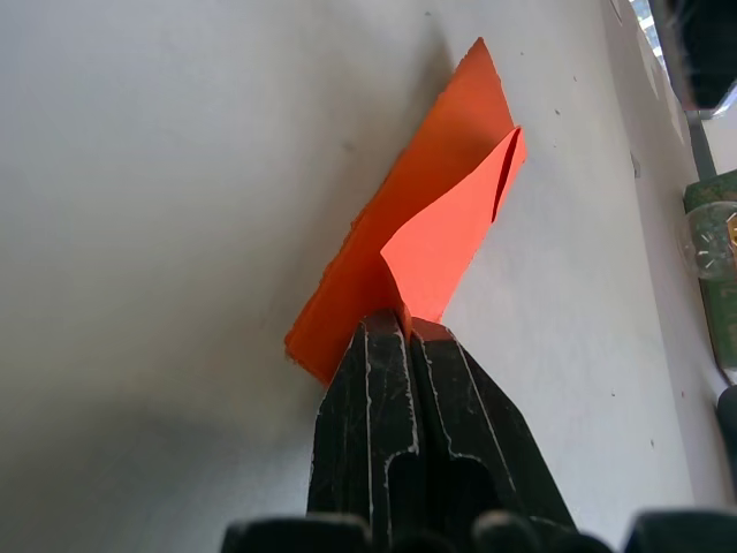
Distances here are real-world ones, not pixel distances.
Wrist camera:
From the spot at pixel (362, 248) to the spot at pixel (242, 55) it is 53 millimetres.
The distance from the camera to the spot at pixel (466, 92) is 156 millimetres.
Along the optical axis, the spot at pixel (242, 55) lies beyond the spot at pixel (144, 277) by 26 millimetres.
